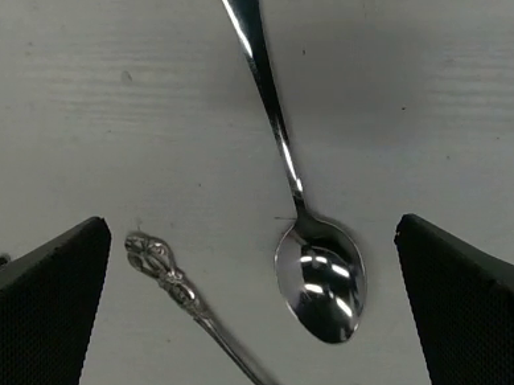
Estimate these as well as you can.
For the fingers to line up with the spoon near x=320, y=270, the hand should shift 25 millimeters right.
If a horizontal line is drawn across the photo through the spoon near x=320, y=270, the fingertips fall above it.
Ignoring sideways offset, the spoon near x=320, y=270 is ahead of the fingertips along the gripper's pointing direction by 12 millimeters.
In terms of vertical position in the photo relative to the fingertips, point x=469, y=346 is further down.
